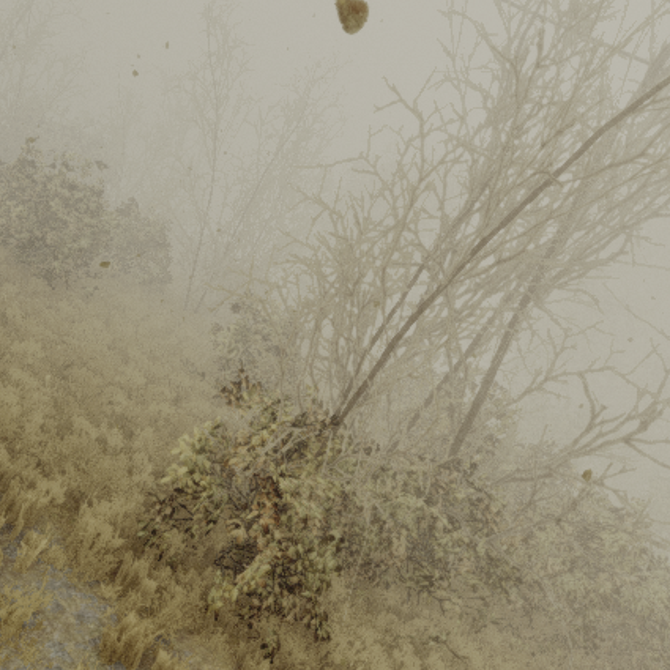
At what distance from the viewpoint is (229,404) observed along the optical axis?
6914 mm

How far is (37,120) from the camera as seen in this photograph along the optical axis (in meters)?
25.2

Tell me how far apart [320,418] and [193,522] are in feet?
7.28

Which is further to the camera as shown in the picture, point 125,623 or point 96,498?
point 96,498

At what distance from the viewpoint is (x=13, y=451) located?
6659 mm

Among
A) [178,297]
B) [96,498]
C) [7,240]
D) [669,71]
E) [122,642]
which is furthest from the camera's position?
[178,297]

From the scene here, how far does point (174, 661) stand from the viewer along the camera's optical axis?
491cm

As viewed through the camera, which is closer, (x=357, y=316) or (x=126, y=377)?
(x=357, y=316)

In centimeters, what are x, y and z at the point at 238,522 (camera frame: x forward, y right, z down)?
(598, -115, 216)

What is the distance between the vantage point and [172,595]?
5548mm

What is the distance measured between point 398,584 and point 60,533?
17.0 ft

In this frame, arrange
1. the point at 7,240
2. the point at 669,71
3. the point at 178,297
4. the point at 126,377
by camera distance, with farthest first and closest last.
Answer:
the point at 178,297, the point at 7,240, the point at 126,377, the point at 669,71

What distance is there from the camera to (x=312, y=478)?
6509mm

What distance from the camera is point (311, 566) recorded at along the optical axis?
5.77m

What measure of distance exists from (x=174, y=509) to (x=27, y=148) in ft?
40.9

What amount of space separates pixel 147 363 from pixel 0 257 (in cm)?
555

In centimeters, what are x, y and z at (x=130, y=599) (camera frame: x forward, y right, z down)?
(542, -221, 280)

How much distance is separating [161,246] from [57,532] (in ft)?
46.3

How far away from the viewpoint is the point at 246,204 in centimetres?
1900

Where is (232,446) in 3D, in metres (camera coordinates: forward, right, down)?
(6.54, -1.36, 1.43)

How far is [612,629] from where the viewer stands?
10685mm

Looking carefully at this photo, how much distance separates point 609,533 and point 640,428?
309cm
